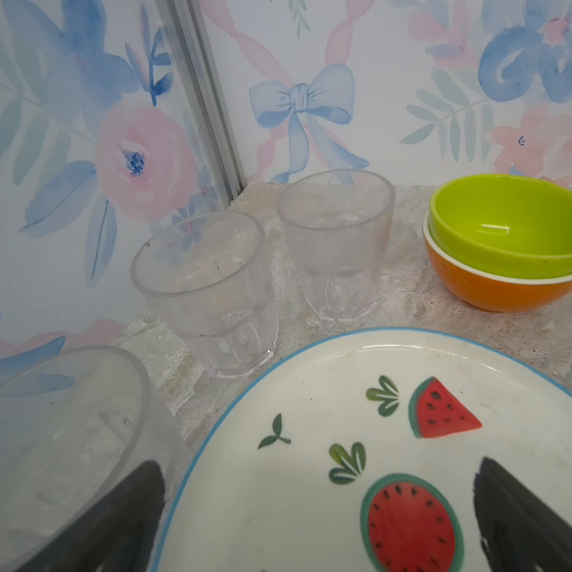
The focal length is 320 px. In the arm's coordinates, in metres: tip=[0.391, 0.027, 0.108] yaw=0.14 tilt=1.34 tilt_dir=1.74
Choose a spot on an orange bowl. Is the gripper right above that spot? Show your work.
Orange bowl: at (498, 287)
Going straight down, the gripper lands at: (335, 542)
Gap right in the picture ≈ 0.114 m
Gap up in the picture ≈ 0.118 m
Picture right, in the arm's axes = (cos(yaw), sin(yaw)) = (cos(0.14), sin(0.14)) = (0.990, 0.140)
Picture up, in the arm's axes = (-sin(yaw), cos(yaw)) = (-0.140, 0.990)
Move = gap right × picture right + gap up × picture up = 0.114 × (0.990, 0.140) + 0.118 × (-0.140, 0.990) = (0.096, 0.133) m
New position = tip + move = (0.391, 0.027) + (0.096, 0.133) = (0.487, 0.160) m
Length of the move = √(0.096² + 0.133²) = 0.164 m
Lined up (within 0.02 m)? 0.164 ≥ 0.02, so no
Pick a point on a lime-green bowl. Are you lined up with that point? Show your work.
Lime-green bowl: at (517, 223)
Going straight down, the gripper lands at: (335, 542)
Gap right in the picture ≈ 0.164 m
Gap up in the picture ≈ 0.195 m
Picture right, in the arm's axes = (cos(yaw), sin(yaw)) = (cos(0.14), sin(0.14)) = (0.990, 0.140)
Picture up, in the arm's axes = (-sin(yaw), cos(yaw)) = (-0.140, 0.990)
Move = gap right × picture right + gap up × picture up = 0.164 × (0.990, 0.140) + 0.195 × (-0.140, 0.990) = (0.135, 0.216) m
New position = tip + move = (0.391, 0.027) + (0.135, 0.216) = (0.526, 0.243) m
Length of the move = √(0.135² + 0.216²) = 0.255 m
Lined up (within 0.02 m)? 0.255 ≥ 0.02, so no
